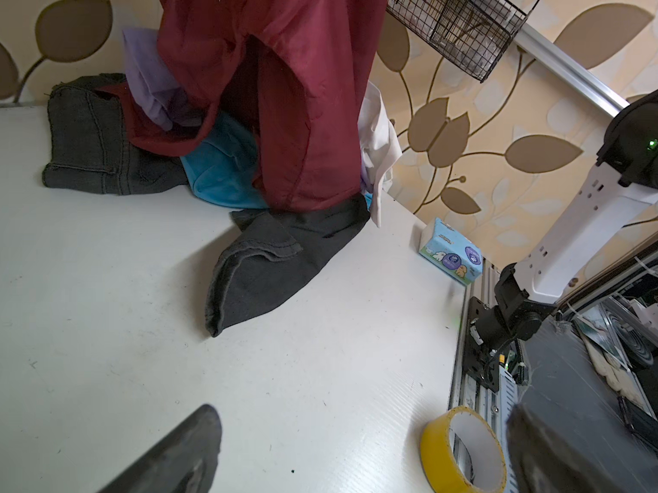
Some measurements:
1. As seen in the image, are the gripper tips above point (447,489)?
yes
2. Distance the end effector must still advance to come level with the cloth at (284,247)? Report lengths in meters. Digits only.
0.311
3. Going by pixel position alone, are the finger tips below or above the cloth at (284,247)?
below
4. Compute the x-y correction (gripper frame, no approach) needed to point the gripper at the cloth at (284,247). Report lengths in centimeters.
left by 11.0, down by 8.5
